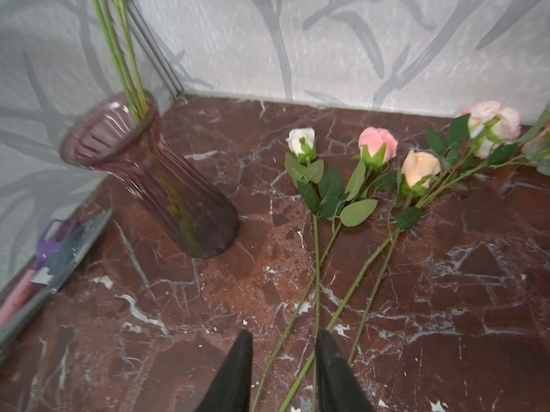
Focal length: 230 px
**Sweeping sideways from the photo's centre, which direction gets you to the edge without ever passing the thin green stem at pixel (382, 271), right or left?**
left

**Which half of the picture would contain the brown vase at pixel (116, 146), left or right, after a flip that keeps the left and right edges where they are?**
left

**If the camera image were accidentally flipped horizontally once, which side of the gripper would the brown vase at pixel (116, 146) be on, left or right?**
right

